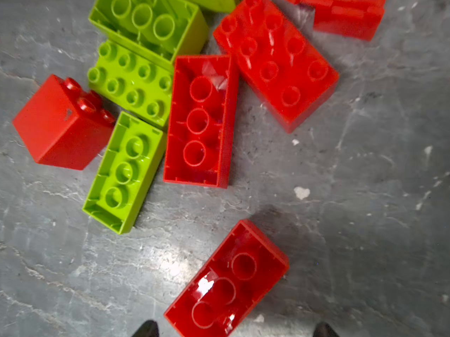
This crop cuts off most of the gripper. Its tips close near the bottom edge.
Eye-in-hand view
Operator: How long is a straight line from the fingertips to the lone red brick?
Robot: 2.8 centimeters
